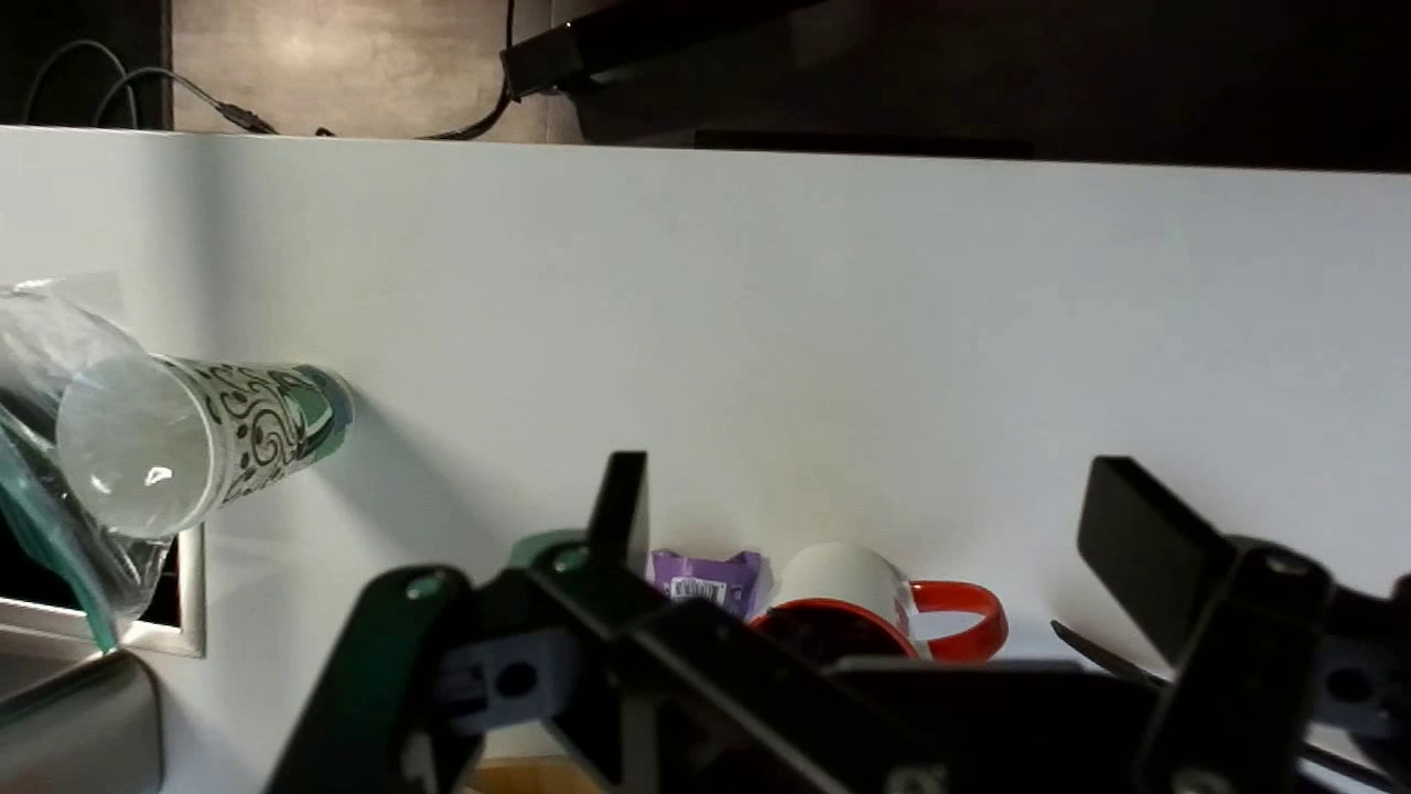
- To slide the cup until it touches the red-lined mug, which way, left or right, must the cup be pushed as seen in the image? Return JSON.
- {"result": "right"}
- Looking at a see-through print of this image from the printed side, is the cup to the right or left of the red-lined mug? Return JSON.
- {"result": "left"}
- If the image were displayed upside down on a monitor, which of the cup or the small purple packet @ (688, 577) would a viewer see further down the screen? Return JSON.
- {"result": "the cup"}
